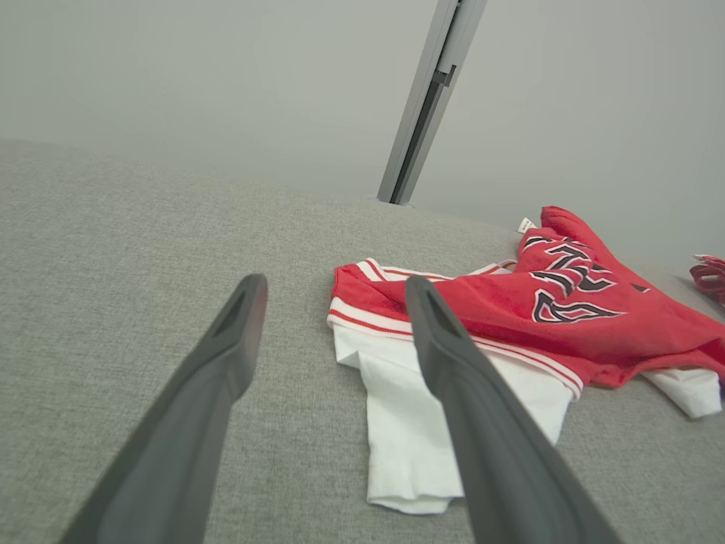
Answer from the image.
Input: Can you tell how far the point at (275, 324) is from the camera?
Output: 22.1 cm.
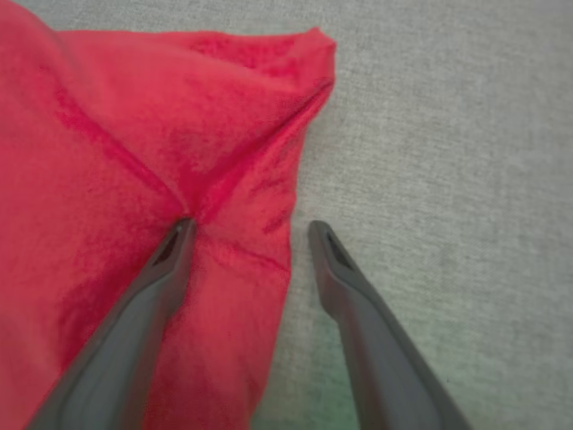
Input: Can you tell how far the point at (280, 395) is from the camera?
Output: 9.1 cm.
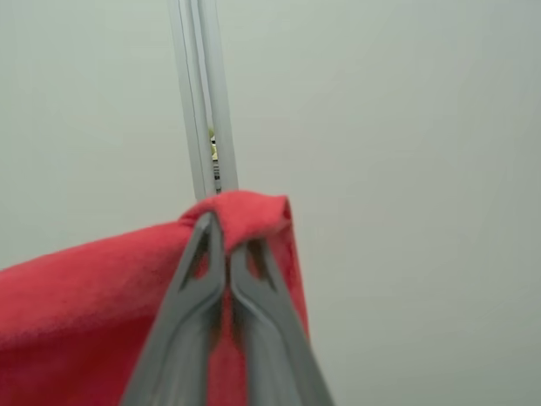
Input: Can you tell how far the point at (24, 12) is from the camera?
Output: 72.9 cm.
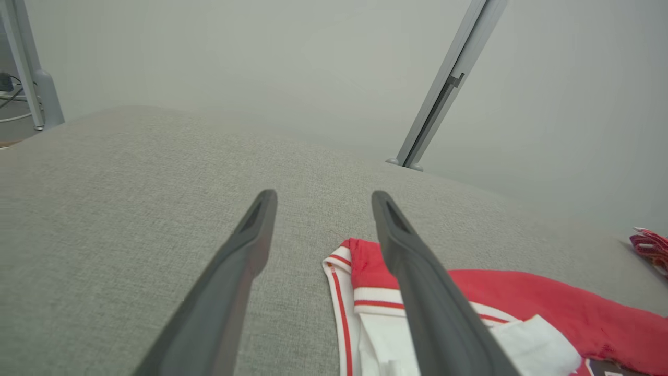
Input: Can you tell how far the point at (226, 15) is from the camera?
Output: 55.5 cm.
